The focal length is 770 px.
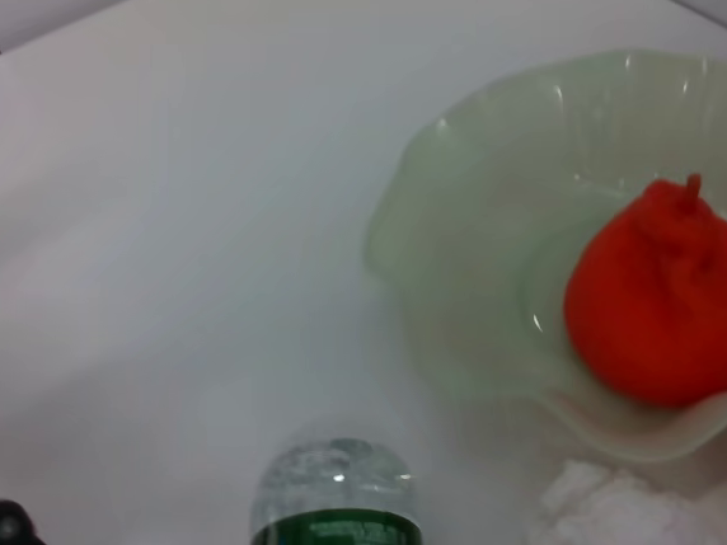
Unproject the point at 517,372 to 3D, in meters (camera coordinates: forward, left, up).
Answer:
(0.333, -0.067, -0.044)

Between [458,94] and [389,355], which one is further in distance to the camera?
[458,94]

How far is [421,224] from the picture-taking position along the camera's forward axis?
354 millimetres

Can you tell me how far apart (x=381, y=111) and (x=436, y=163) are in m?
0.12

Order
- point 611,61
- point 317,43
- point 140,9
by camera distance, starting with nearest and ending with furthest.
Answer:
point 611,61 → point 317,43 → point 140,9

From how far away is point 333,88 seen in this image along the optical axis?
50.1 centimetres

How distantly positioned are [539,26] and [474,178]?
0.602 feet

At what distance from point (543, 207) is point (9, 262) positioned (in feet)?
0.98

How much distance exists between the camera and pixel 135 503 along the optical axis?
32.9cm

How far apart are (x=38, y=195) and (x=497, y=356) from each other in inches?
12.18

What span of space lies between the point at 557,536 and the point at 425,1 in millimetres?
392

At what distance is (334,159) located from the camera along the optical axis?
1.489 feet

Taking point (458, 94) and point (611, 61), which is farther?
point (458, 94)

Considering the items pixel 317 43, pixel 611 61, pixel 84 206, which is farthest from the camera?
pixel 317 43

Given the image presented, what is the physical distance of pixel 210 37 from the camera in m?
0.57

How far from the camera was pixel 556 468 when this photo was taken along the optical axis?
30.3 cm

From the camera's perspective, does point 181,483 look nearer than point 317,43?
Yes

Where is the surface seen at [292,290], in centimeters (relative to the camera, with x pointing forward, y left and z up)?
(39.1, 3.6, -0.9)

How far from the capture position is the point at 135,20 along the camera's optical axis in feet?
2.00

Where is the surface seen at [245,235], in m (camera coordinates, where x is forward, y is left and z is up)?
(0.425, 0.065, 0.020)

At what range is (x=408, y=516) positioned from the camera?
0.846 feet

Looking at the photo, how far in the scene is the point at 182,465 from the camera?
1.105 ft
